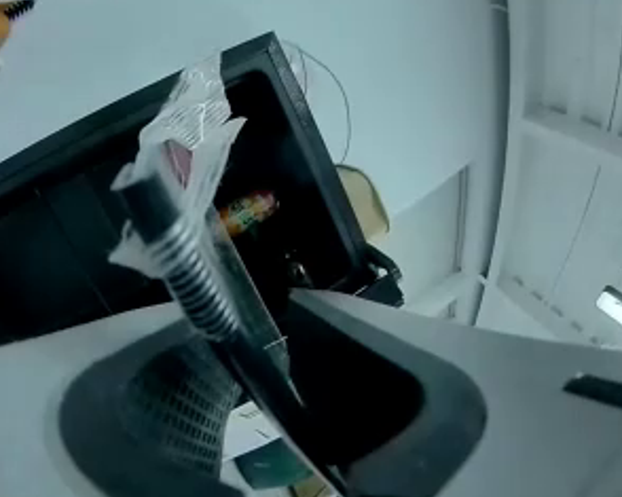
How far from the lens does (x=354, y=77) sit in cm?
117.6

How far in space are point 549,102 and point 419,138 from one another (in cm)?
109.0

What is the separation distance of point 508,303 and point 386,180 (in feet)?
8.061

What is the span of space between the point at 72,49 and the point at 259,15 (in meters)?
0.619

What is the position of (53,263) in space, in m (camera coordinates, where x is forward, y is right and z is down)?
(0.565, -0.527, 0.067)

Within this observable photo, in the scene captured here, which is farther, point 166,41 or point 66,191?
point 166,41

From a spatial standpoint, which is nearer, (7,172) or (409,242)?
(7,172)

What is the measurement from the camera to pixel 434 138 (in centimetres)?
167.7

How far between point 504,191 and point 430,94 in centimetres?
131.6

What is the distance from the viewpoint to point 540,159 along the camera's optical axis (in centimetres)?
205.1

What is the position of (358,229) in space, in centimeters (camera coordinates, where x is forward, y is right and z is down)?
(44.5, 6.5, -2.5)

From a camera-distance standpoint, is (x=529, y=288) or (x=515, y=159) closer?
(x=515, y=159)

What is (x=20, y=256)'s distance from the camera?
0.535 m

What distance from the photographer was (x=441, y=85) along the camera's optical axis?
1.468 metres

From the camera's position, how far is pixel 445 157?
1828 millimetres

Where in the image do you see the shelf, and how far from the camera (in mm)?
(51,233), 537 mm

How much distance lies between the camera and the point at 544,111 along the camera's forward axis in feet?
5.819

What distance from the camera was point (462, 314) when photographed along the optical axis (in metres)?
3.920
